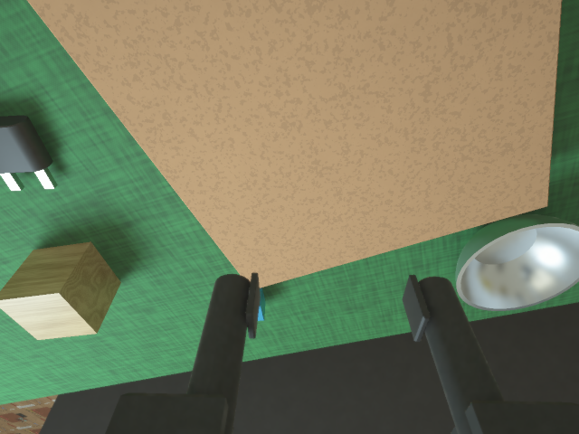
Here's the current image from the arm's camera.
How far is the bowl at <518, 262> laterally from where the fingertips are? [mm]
Right by 166 mm.
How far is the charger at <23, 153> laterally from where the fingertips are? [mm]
Left by 168 mm.
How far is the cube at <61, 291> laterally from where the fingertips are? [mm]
Left by 166 mm.
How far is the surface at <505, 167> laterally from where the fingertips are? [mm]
Right by 101 mm.
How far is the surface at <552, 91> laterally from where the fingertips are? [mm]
Right by 106 mm.
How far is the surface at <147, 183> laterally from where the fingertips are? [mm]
Left by 111 mm.
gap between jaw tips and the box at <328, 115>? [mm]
95 mm.
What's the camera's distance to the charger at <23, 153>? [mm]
198 mm.
